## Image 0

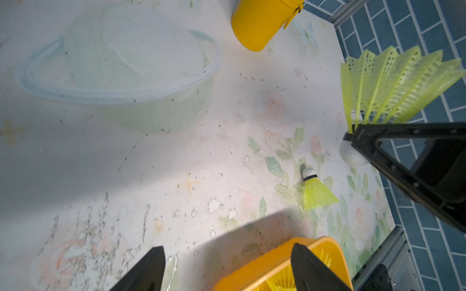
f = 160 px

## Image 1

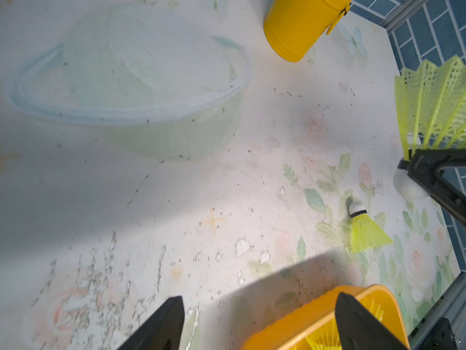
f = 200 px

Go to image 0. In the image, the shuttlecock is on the right.
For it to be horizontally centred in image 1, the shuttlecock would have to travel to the left.
